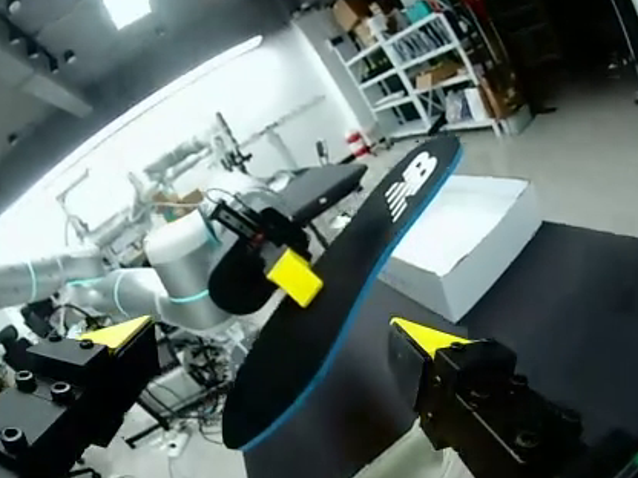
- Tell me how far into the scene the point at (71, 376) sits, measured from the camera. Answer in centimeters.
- 6 cm
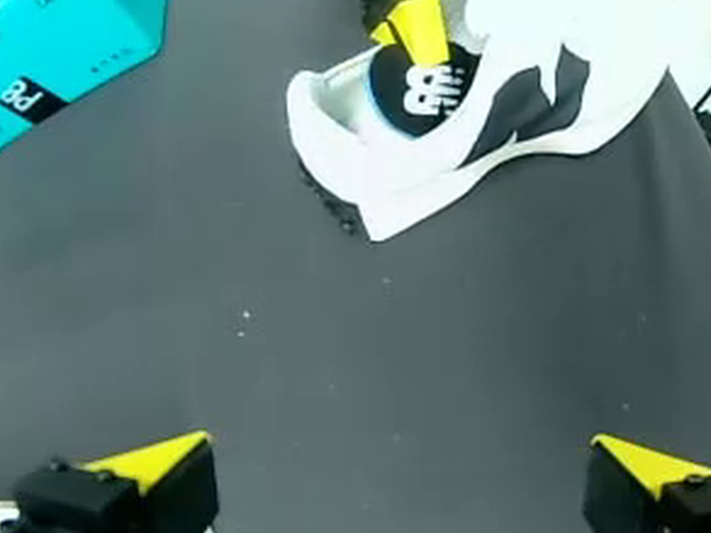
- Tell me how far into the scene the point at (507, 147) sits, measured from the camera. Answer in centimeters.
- 31 cm
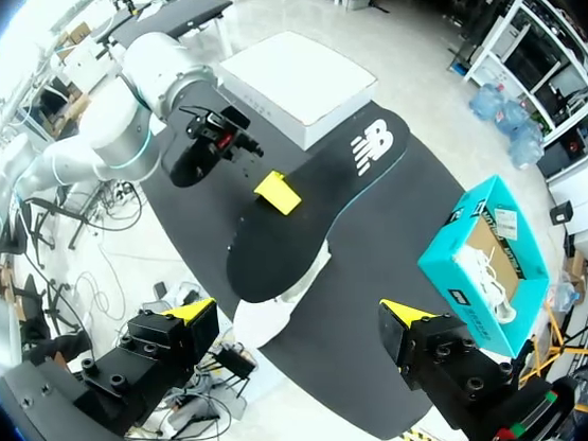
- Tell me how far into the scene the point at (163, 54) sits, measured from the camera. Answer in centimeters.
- 20 cm
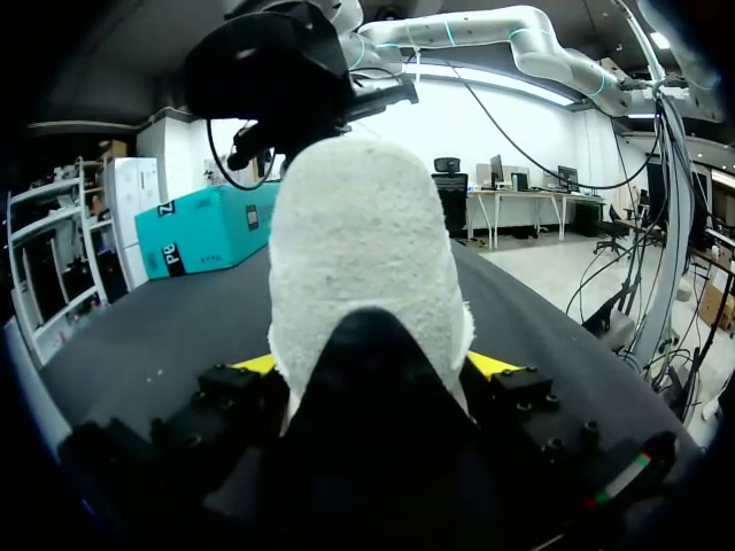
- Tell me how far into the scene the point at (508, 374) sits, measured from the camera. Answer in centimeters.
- 7 cm
